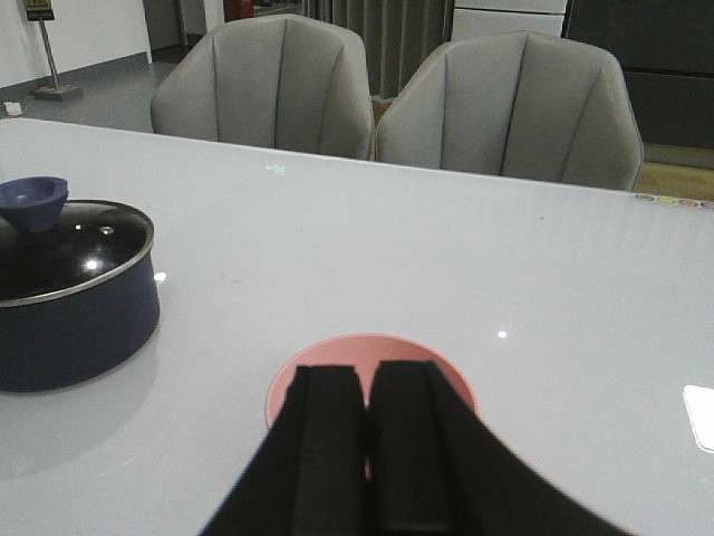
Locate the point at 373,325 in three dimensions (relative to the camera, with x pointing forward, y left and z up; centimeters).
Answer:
(51.5, -1.8, -6.6)

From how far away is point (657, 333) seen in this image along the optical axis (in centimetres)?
51.6

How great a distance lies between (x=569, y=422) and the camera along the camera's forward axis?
0.416 m

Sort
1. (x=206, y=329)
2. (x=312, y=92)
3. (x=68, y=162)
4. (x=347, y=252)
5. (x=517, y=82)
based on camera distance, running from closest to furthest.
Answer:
(x=206, y=329) → (x=347, y=252) → (x=68, y=162) → (x=517, y=82) → (x=312, y=92)

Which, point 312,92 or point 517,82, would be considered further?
point 312,92

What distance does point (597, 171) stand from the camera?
975 millimetres

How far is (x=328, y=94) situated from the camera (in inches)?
44.61

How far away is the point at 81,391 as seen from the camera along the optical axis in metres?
0.434

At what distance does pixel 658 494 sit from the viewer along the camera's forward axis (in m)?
0.365

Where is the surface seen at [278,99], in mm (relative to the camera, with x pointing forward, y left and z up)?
(1216, 167, 343)

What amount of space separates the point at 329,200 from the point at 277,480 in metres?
0.697

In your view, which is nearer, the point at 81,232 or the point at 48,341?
the point at 48,341

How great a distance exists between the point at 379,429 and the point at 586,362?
44.2 cm

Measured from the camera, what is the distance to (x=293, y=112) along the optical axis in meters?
1.195

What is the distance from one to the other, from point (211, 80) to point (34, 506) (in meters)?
1.002

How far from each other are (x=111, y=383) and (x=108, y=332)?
0.045 meters

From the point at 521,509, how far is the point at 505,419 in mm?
373

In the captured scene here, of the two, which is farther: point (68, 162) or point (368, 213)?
point (68, 162)

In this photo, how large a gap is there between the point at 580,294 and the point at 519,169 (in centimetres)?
57.4

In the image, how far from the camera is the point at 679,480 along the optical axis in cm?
37.4

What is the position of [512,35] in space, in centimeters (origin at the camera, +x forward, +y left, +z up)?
(110.0, -31.6, 43.7)

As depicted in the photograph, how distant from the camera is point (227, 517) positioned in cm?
7.0

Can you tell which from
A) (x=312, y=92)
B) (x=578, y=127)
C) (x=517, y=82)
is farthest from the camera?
(x=312, y=92)
